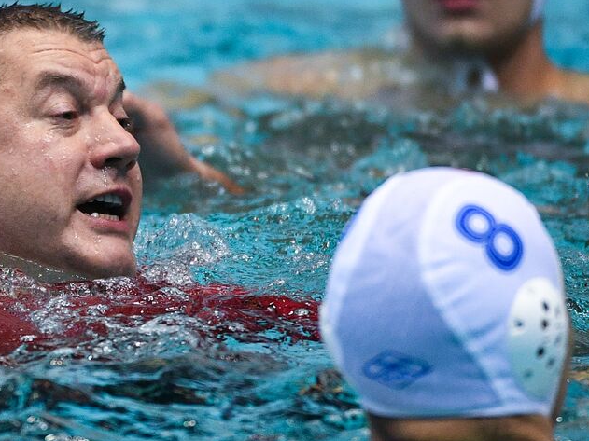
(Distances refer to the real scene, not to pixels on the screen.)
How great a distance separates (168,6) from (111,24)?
83cm

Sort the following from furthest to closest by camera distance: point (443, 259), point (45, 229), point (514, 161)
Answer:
point (514, 161)
point (45, 229)
point (443, 259)

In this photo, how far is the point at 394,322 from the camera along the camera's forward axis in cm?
586

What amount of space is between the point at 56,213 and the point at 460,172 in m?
2.16

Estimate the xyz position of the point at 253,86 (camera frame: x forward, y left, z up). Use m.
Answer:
(15.09, 0.18, 0.60)

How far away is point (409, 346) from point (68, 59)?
2.75m

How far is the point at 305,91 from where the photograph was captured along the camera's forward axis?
1484cm

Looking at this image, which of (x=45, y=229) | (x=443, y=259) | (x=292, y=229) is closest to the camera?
(x=443, y=259)

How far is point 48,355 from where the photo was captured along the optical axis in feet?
24.8

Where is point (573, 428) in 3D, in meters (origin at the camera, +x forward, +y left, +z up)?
(7.12, -0.59, -0.44)

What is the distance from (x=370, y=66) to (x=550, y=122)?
5.61 feet

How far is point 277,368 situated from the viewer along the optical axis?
771 cm

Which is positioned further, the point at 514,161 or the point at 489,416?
the point at 514,161

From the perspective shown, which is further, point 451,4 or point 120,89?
point 451,4

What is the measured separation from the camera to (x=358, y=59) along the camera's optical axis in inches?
606

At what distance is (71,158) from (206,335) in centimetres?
60

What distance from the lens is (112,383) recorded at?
24.5 feet

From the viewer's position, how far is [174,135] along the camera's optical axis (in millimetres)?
10912

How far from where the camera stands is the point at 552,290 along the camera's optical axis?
5.98 meters

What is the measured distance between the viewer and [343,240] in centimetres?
604

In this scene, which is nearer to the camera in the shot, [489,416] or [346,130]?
[489,416]

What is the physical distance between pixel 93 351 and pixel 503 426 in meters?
1.83

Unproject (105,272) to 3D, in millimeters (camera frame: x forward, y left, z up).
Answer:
(8200, 456, -126)
